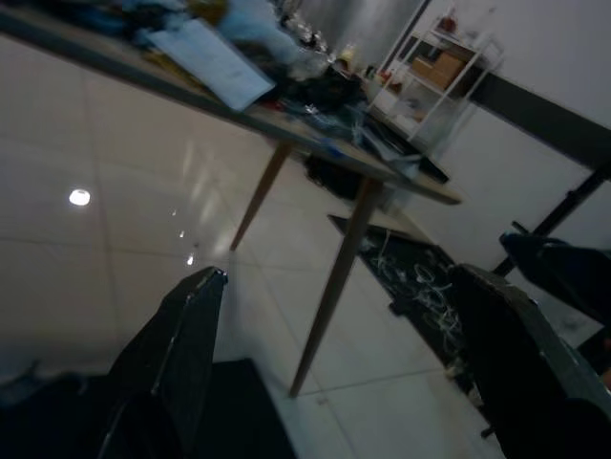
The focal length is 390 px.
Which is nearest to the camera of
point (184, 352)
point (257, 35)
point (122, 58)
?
point (184, 352)

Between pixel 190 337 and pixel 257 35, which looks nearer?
pixel 190 337

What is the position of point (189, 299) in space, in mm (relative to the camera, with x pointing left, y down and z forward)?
(27, 16, 84)

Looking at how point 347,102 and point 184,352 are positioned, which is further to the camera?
point 347,102

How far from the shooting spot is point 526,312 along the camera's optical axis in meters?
0.077

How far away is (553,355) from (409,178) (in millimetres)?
746

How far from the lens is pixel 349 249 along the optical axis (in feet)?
2.785

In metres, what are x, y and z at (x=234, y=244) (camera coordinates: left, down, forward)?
(0.301, 0.063, 1.499)

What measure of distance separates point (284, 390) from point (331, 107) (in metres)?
0.783

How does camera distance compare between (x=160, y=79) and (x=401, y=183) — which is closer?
(x=160, y=79)

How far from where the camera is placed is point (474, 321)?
9.2 centimetres

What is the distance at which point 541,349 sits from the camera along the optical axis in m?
0.069

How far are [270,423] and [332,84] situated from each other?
818mm

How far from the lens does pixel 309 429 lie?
1.028 m

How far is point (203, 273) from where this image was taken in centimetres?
9.9

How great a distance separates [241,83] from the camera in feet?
1.719

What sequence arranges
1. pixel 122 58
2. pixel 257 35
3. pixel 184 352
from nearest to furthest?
pixel 184 352 < pixel 122 58 < pixel 257 35

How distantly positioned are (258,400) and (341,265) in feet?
1.471

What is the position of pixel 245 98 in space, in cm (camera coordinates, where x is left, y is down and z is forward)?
(8.9, -17.1, 51.4)

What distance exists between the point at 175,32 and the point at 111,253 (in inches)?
32.91

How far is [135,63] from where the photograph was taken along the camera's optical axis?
0.441m

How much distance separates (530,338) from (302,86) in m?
0.682

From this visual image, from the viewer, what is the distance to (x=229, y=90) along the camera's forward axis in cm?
50.7
